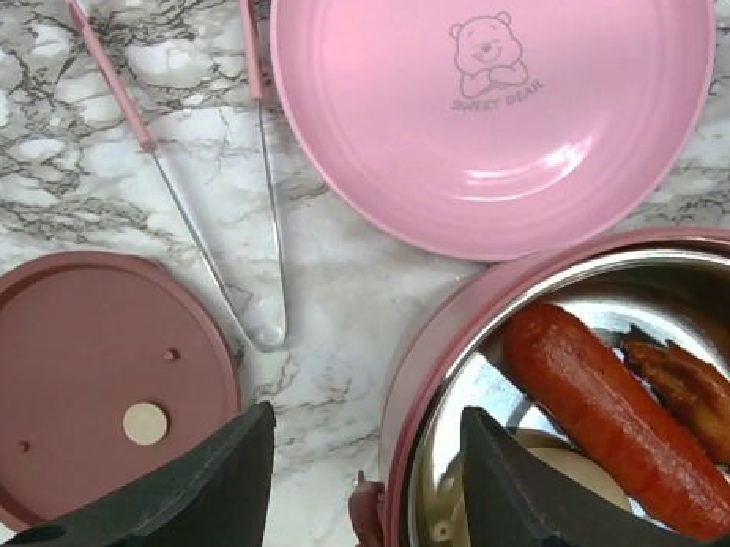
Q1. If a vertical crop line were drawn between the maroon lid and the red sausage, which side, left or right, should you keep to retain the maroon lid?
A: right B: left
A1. B

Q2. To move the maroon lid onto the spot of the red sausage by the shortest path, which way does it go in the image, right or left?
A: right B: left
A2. A

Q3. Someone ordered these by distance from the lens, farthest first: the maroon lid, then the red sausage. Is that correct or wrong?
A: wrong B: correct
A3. B

